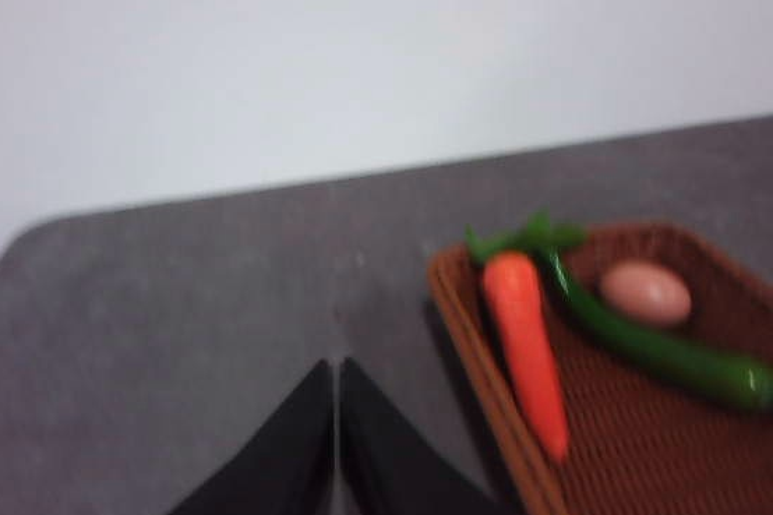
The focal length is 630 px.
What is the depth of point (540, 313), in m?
0.41
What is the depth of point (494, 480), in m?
0.36
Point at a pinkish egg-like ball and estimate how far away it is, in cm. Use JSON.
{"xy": [646, 293], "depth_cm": 42.9}
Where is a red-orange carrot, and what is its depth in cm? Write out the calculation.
Location: (529, 341)
Endpoints: (507, 362), (552, 353)
Apparent size = sqrt((552 - 507)^2 + (362 - 353)^2) = 46 px
Actual size: about 2.8 cm
Distance from the camera = focal length * actual size / apparent size = 630 * 2.8 / 46 = 38.3 cm
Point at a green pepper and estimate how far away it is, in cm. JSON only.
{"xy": [662, 356], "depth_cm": 38.9}
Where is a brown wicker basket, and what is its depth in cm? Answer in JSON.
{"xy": [515, 448], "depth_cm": 30.4}
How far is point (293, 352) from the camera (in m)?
0.49
